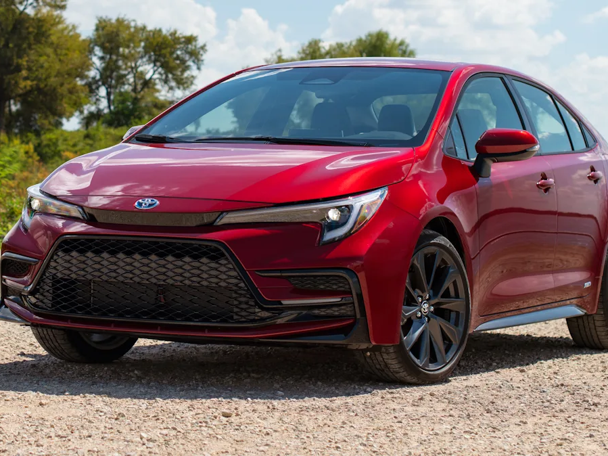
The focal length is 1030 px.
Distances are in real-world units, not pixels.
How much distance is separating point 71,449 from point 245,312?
1.16 m

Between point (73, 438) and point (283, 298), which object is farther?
point (283, 298)

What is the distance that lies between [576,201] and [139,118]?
61.5 m

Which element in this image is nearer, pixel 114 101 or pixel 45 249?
pixel 45 249

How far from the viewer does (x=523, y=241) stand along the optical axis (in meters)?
5.67

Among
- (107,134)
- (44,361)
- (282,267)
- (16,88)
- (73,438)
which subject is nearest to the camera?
(73,438)

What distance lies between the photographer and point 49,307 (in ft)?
15.5

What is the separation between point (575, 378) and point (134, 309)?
245 cm

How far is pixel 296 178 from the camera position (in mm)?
4435

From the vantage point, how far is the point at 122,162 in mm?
4862

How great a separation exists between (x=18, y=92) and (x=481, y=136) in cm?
4697

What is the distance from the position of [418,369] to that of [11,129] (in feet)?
164

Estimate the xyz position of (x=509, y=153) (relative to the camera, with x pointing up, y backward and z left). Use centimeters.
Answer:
(39, -534, -107)

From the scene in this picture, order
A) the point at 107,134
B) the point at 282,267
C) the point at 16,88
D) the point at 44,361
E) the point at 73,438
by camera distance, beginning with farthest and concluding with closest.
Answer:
the point at 107,134 > the point at 16,88 > the point at 44,361 > the point at 282,267 > the point at 73,438

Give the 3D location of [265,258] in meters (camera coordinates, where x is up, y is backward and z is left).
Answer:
(-0.13, -4.30, 0.16)

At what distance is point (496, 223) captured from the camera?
5.38 meters

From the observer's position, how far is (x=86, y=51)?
58486mm

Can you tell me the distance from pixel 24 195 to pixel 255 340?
14.0 m

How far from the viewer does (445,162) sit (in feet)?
16.6

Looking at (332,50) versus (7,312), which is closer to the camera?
(7,312)

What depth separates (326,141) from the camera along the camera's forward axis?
5065mm

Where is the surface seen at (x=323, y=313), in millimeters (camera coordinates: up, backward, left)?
(-365, -4398, -84)

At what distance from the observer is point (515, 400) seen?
15.3ft
